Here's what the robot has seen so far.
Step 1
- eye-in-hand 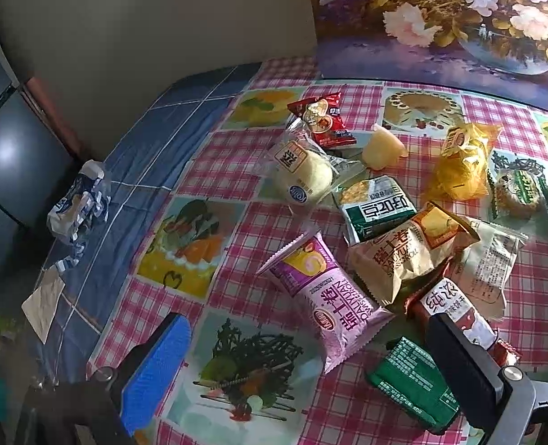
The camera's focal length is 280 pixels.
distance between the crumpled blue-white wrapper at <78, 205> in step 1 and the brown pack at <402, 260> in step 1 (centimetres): 44.4
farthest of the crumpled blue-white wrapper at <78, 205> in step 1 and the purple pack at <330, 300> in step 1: crumpled blue-white wrapper
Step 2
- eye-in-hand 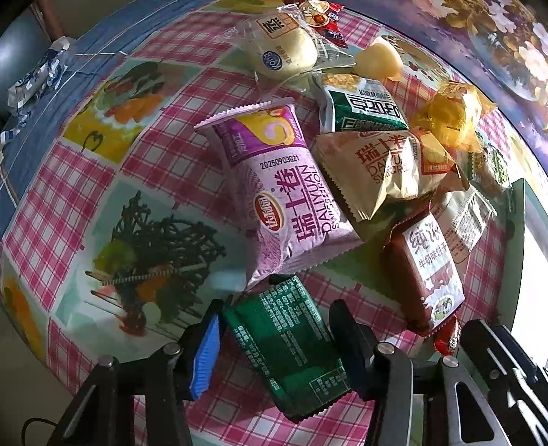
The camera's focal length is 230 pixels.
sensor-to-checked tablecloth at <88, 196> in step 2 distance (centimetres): 13.4
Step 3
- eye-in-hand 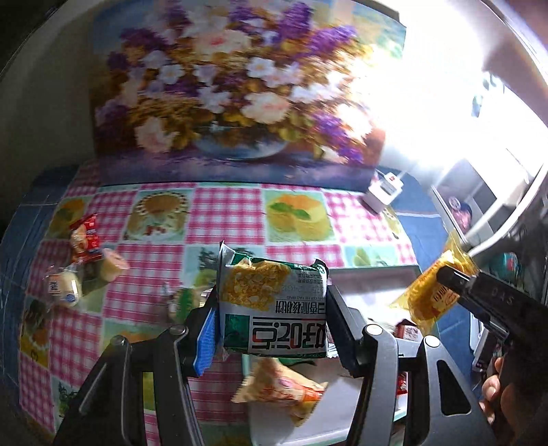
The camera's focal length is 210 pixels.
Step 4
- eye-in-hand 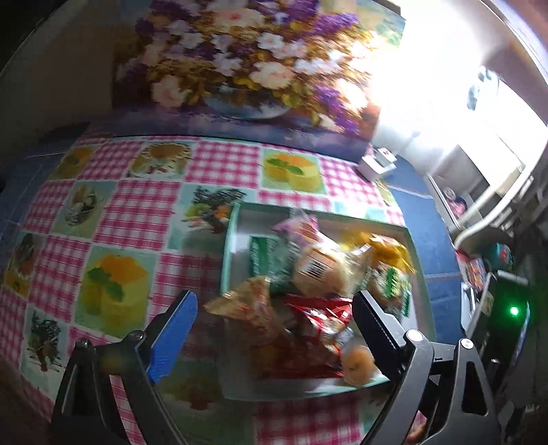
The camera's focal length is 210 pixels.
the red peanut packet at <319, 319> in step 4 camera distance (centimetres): 16.4
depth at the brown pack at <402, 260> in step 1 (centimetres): 18.3
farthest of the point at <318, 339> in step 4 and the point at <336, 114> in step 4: point at <336, 114> in step 4
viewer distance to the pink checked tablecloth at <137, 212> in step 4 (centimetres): 26.0
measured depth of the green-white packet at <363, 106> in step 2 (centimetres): 13.2
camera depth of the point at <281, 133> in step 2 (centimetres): 11.2
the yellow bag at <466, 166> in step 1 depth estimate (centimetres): 19.9
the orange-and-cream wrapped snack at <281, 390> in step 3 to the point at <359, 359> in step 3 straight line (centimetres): 14.0
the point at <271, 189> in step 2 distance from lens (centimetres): 10.3
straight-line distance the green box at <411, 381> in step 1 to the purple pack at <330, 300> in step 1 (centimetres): 8.1
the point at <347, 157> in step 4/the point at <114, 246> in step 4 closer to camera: point at <114, 246> in step 4
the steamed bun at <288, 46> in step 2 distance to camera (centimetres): 13.3
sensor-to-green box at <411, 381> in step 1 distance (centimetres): 14.1
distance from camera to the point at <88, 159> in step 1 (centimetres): 122.2
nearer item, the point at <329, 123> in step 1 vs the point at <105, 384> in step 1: point at <105, 384> in step 1
